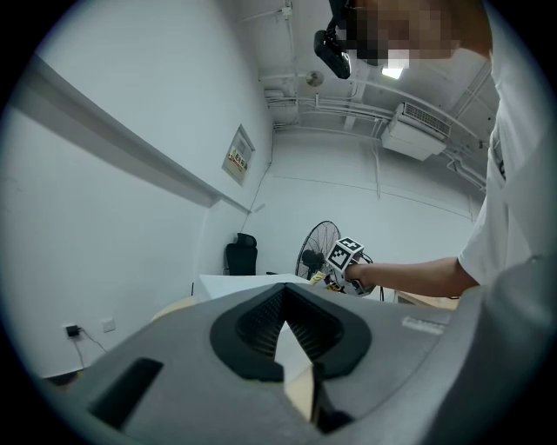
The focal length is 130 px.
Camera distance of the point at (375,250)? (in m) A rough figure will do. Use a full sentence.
In camera coordinates, the point at (375,250) has a depth of 1.6 meters.
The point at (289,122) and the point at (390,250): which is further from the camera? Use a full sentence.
As for the point at (289,122) and the point at (390,250), the farther away is the point at (289,122).
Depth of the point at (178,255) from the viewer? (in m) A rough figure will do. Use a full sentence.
From the lens, the point at (178,255) is about 0.9 meters away.
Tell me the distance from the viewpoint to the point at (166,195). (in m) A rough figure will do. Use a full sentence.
The point at (166,195) appears at a camera distance of 0.8 meters.
